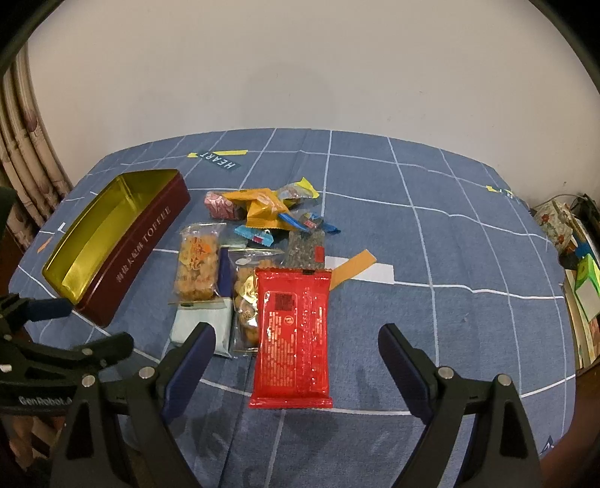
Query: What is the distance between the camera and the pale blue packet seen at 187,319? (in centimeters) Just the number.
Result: 18.2
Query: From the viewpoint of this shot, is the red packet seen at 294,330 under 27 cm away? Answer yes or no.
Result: yes
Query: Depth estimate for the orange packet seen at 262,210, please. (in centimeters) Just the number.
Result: 22.0
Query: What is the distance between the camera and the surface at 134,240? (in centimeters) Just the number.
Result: 22.1
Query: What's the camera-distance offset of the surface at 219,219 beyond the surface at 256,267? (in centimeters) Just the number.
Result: 7.8
